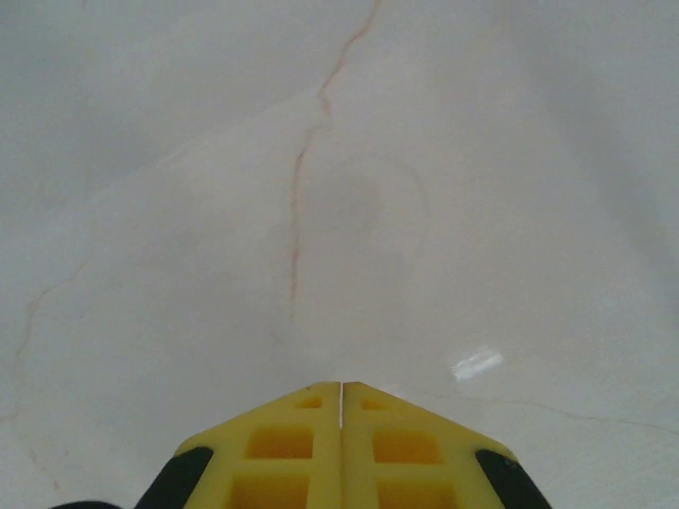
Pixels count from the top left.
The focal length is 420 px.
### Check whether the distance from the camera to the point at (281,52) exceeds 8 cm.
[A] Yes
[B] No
[A]

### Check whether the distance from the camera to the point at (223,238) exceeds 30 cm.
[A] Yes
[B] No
[B]

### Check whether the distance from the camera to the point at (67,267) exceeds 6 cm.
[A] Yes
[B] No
[A]

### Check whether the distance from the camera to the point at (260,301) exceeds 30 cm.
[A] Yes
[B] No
[B]

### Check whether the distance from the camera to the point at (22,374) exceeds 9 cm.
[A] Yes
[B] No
[A]

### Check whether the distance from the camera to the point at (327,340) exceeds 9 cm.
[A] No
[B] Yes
[B]

